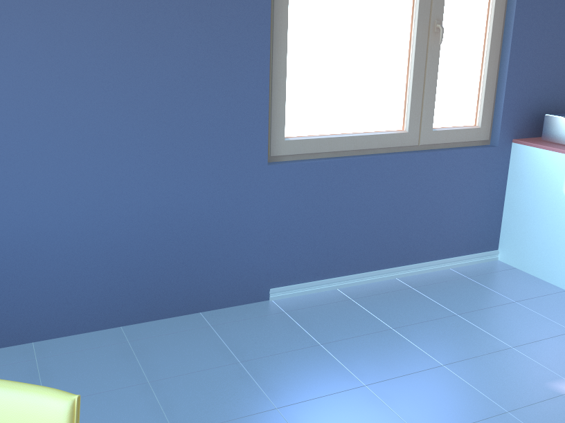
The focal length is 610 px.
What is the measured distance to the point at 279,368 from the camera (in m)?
2.54

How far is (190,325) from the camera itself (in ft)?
9.43

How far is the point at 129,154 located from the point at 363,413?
1.43 m

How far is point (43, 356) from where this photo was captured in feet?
8.42

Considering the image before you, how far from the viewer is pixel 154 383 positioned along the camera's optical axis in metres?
2.41

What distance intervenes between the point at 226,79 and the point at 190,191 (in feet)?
1.76

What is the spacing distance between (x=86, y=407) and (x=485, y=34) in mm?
2790

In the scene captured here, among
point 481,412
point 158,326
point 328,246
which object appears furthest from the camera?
point 328,246

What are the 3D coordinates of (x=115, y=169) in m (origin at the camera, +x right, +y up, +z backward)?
(-0.72, 0.18, -2.63)

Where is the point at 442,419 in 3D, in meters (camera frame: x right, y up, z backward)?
(0.58, -0.75, -2.26)

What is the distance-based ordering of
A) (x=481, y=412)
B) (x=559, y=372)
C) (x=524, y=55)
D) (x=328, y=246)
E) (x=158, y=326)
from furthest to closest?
(x=524, y=55) > (x=328, y=246) > (x=158, y=326) > (x=559, y=372) > (x=481, y=412)

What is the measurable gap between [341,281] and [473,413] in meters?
1.17

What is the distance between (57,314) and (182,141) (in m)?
0.95

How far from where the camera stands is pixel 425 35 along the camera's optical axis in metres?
3.22

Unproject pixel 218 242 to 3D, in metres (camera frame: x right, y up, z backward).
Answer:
(-0.31, -0.15, -2.95)

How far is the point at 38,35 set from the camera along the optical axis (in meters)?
2.35

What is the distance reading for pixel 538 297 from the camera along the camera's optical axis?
332cm

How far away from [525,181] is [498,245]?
1.49 feet

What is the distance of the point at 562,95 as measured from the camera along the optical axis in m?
3.72

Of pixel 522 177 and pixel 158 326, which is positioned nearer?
pixel 158 326

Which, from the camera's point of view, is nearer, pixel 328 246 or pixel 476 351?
pixel 476 351

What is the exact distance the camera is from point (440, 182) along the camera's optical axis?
11.4 feet
